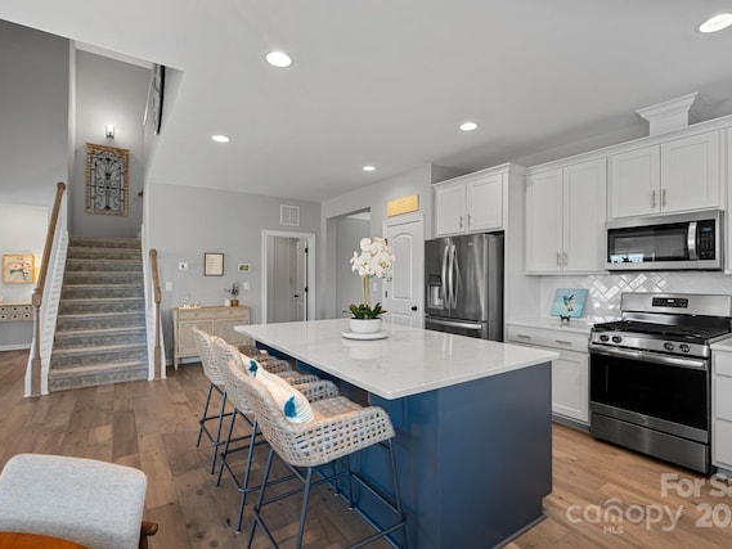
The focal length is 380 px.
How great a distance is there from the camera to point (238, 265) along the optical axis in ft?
19.9

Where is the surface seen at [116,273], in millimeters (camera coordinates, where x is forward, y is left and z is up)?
(6125, 3851, 20)

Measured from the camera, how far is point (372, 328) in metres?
2.55

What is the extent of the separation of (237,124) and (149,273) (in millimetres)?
3053

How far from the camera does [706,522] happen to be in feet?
6.38

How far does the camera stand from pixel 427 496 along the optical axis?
162 centimetres

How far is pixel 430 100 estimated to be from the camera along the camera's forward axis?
285 centimetres

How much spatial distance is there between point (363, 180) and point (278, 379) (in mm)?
3933

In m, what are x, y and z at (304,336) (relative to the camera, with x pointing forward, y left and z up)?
(2.65, 0.42, -0.42)

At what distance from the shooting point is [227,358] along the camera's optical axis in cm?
190

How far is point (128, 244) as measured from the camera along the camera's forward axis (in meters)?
6.89

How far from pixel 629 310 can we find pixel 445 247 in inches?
69.5

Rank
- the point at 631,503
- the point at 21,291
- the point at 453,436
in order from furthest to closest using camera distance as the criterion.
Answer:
the point at 21,291 > the point at 631,503 > the point at 453,436

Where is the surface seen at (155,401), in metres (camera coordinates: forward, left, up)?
(3.96, 2.11, -1.28)

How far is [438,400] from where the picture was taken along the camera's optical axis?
1.58m

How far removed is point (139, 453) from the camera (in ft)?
9.25

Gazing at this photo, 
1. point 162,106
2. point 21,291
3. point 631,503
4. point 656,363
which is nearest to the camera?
point 631,503

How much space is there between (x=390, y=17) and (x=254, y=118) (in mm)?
1707

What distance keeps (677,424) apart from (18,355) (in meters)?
8.23

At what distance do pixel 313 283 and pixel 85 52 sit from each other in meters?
5.99

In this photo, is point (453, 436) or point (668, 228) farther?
point (668, 228)

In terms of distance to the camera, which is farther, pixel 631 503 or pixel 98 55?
pixel 98 55

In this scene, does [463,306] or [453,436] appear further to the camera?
[463,306]
